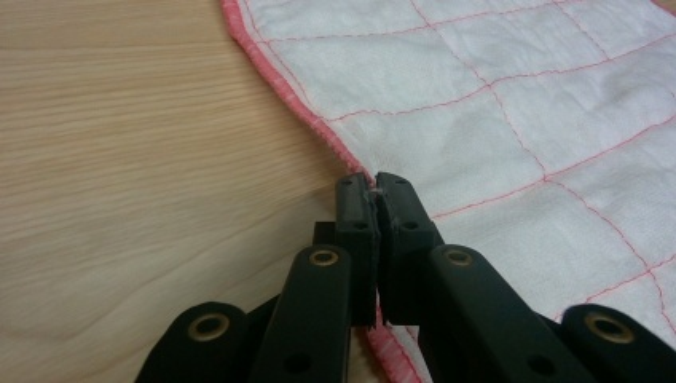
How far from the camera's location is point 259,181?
11.6 centimetres

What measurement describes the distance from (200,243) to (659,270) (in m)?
0.16

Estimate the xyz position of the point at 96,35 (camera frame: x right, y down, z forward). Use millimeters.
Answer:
(-92, -60, 132)

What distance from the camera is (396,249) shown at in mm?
74

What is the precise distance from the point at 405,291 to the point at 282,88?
0.282 feet

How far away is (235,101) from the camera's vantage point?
12.9 centimetres

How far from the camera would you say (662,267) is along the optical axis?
0.13 metres

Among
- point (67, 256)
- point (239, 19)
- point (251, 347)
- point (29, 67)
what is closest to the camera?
point (251, 347)

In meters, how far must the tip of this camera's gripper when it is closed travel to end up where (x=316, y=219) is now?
0.02

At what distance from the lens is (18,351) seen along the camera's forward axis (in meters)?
0.08

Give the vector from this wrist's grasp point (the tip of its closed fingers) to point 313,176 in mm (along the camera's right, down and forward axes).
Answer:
(-19, -12, 6)

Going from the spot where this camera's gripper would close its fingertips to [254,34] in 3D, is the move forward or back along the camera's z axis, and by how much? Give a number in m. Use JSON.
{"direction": "forward", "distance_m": 0.035}

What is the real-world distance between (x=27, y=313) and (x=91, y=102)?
0.07 m

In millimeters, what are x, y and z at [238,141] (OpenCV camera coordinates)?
(-34, -17, 121)

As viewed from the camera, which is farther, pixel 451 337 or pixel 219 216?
pixel 219 216

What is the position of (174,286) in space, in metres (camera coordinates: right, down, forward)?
(-0.045, 0.027, 0.096)

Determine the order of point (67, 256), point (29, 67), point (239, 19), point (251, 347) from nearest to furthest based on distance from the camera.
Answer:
1. point (251, 347)
2. point (67, 256)
3. point (29, 67)
4. point (239, 19)

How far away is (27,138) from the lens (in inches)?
4.22

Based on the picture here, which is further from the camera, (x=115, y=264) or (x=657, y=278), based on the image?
(x=657, y=278)

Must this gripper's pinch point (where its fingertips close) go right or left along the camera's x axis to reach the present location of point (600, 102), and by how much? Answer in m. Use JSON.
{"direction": "right", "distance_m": 0.131}

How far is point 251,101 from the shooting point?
13.1cm

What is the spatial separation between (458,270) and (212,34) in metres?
0.14

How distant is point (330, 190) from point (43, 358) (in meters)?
0.09

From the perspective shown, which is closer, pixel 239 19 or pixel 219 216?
pixel 219 216

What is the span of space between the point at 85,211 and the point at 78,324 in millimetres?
32

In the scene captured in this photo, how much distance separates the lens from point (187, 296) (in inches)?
3.74

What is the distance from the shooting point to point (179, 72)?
0.13m
